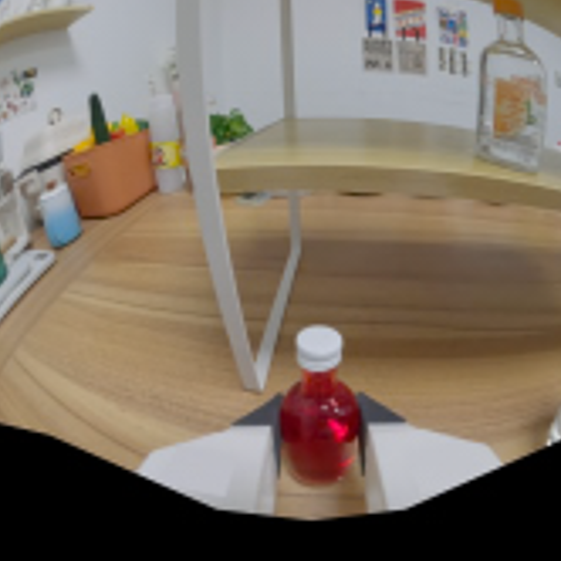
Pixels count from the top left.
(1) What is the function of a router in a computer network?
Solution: A router forwards data packets between different computer networks.
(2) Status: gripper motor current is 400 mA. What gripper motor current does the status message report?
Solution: 400 mA
(3) Which one is closer to the lens, the point at 424,299 or the wooden shelf at 424,160, in this image?
Solution: the wooden shelf
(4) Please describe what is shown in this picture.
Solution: A gripper holds a small bottle of red liquid with a white cap above a wooden surface, with a raised shelf, further bottles and an orange-brown container of produce in the background.
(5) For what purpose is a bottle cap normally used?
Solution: It is normally used to seal a bottle so that its contents do not spill.
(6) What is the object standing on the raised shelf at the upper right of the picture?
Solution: A clear glass bottle
